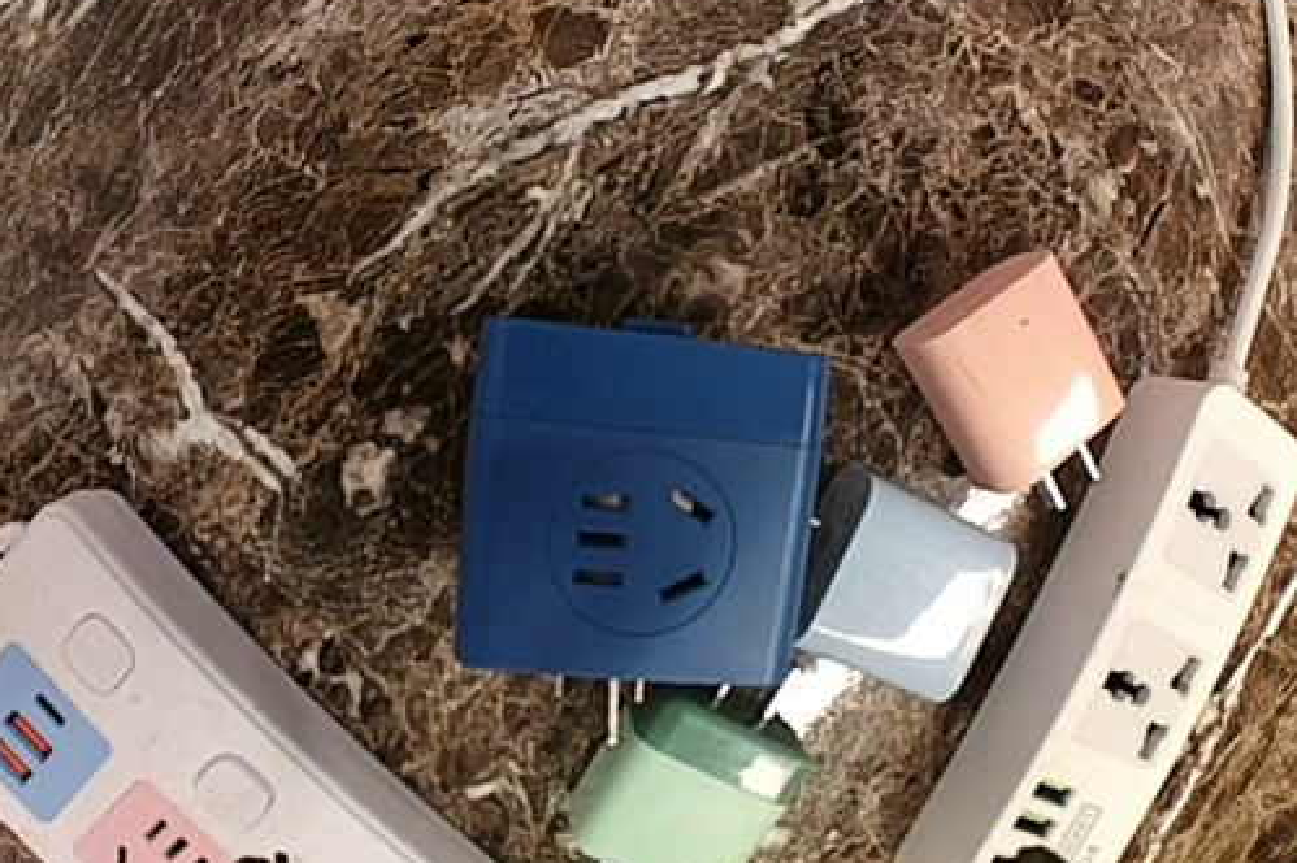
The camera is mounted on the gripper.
Which side of the dark blue plug block seen at (640, 484) would I tap, left or right as seen in the image, to move it farther from the pink adapter? Answer: right
If we keep only the pixel columns to the left of the long power strip seen at (110, 710)'s center, is the pink adapter's center kept? Answer: no
Suppose the robot picks up the dark blue plug block seen at (640, 484), then the small white socket strip seen at (1074, 744). Which way does its hand move between the picks, left or right? Answer: right
If the photo were rotated 180 degrees, would the small white socket strip seen at (1074, 744) be to the right or left of the long power strip seen at (110, 710)? Answer: left
